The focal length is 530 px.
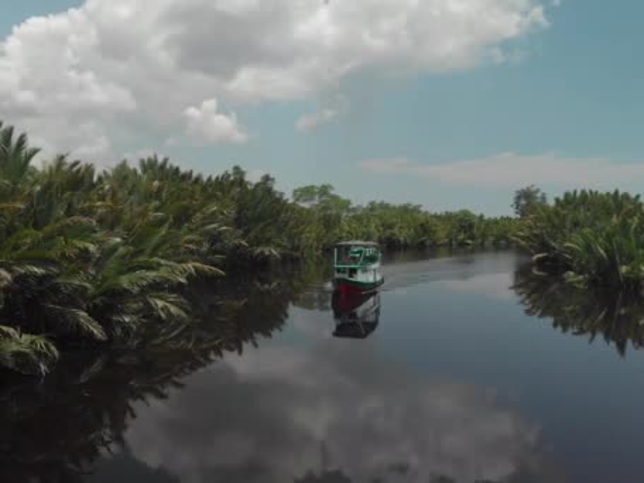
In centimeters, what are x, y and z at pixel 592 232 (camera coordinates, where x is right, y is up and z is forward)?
(1519, 51, 2954)

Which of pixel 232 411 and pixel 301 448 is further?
pixel 232 411

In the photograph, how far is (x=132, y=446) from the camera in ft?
26.8

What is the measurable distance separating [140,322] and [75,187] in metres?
4.61

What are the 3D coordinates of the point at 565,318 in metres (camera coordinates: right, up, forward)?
(9.31, -2.94, 20.13)

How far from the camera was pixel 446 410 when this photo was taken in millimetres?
9992

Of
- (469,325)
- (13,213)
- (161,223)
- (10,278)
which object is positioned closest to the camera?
(10,278)

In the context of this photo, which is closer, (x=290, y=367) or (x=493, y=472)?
(x=493, y=472)

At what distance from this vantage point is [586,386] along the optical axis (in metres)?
11.6

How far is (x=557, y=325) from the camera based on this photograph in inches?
743

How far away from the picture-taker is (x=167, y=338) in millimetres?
15564

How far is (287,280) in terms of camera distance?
1305 inches

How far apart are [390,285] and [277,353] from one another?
1769cm

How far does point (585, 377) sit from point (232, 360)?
8.54 meters

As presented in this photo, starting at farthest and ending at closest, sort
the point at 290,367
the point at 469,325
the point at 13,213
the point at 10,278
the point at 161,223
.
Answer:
1. the point at 469,325
2. the point at 161,223
3. the point at 290,367
4. the point at 13,213
5. the point at 10,278

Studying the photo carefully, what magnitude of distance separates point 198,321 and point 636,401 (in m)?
13.4

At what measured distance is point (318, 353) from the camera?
1496 cm

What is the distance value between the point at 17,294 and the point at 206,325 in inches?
295

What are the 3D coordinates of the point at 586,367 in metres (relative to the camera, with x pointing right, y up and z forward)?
(6.61, -3.16, 13.14)

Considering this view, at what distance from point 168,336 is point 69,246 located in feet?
18.2

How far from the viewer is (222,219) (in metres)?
28.7

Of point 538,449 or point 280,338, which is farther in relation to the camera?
point 280,338

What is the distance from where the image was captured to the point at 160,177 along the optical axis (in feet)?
95.8
